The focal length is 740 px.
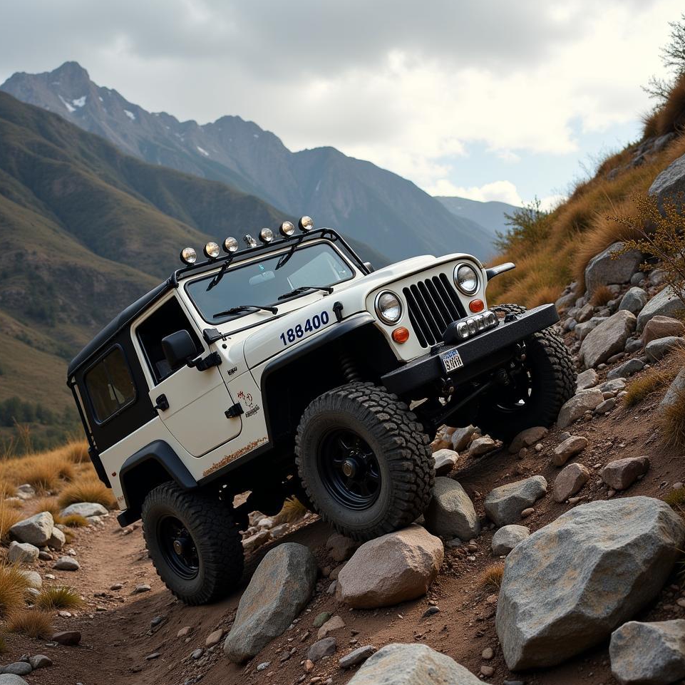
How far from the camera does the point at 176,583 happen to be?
6354mm

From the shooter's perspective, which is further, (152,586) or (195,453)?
(152,586)

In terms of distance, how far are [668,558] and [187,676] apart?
3.50 m

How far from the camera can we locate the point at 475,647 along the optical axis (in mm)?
3580

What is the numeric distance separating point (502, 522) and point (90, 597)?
202 inches

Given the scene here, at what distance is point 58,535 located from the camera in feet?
31.4

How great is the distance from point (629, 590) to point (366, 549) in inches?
70.1

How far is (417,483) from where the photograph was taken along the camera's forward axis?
4.41 metres

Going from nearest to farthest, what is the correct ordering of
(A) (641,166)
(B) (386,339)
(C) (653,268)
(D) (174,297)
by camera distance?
(B) (386,339) < (D) (174,297) < (C) (653,268) < (A) (641,166)

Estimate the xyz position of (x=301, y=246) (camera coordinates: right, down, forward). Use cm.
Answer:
(-35, -83, 646)

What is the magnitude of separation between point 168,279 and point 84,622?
355 centimetres

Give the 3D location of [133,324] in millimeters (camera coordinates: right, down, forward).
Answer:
(-1751, -149, 6211)

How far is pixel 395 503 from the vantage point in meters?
4.43

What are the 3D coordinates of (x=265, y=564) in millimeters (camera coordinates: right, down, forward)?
(-551, 1591, 5304)

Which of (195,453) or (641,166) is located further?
(641,166)

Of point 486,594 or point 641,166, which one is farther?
point 641,166

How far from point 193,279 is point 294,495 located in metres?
2.24

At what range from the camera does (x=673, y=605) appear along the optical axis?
314 centimetres

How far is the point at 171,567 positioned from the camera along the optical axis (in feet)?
21.1

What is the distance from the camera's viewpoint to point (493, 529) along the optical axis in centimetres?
486

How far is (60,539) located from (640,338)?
24.4ft

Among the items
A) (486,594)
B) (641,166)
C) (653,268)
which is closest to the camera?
(486,594)

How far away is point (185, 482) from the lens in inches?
231
